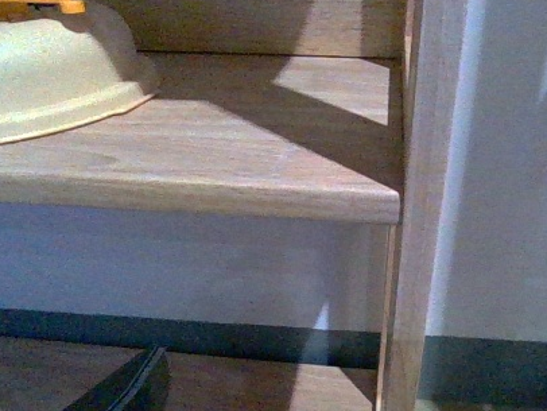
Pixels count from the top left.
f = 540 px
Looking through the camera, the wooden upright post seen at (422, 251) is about 24.2cm away.
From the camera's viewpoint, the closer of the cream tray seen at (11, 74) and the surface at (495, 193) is the cream tray seen at (11, 74).
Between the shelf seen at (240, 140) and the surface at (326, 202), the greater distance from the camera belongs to the shelf seen at (240, 140).
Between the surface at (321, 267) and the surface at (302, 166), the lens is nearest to the surface at (302, 166).
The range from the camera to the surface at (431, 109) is 21.7cm.
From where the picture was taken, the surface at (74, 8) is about 32.7cm away.
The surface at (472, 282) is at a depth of 59.7cm.
